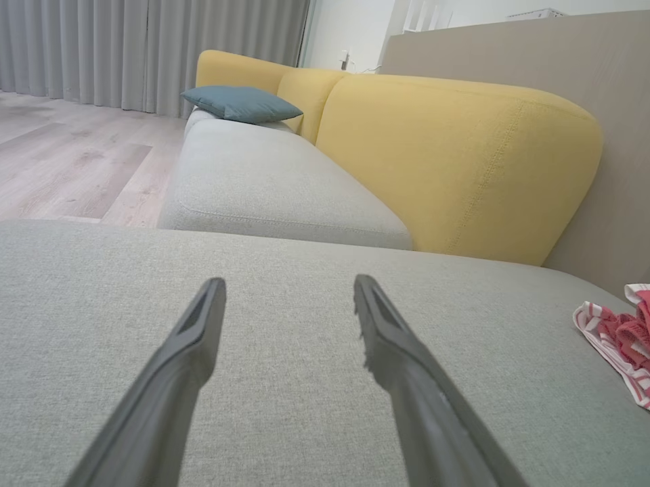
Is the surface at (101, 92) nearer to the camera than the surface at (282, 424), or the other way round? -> The surface at (282, 424).
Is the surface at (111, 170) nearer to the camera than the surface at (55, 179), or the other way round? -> The surface at (55, 179).
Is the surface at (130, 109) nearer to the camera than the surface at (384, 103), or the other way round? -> The surface at (384, 103).
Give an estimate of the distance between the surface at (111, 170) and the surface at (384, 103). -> 1.37 m.
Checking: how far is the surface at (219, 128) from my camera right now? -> 1.25 m.
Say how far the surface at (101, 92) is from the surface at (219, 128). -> 2.75 m.
